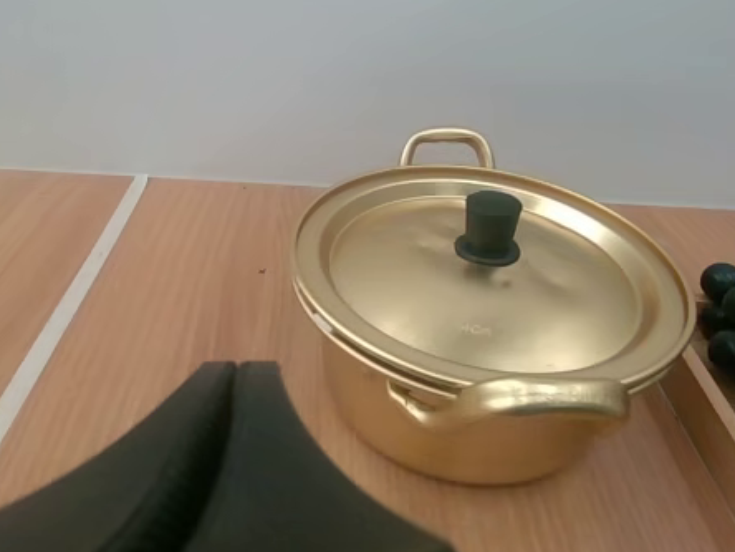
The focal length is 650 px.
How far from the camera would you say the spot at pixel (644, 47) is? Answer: 43.6 cm
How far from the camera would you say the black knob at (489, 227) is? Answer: 27.2 cm
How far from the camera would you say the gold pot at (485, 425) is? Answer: 21.7 cm
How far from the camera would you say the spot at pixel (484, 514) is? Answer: 26.8 cm
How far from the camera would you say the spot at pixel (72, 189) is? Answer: 46.0 cm
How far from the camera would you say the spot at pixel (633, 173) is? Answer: 49.1 cm
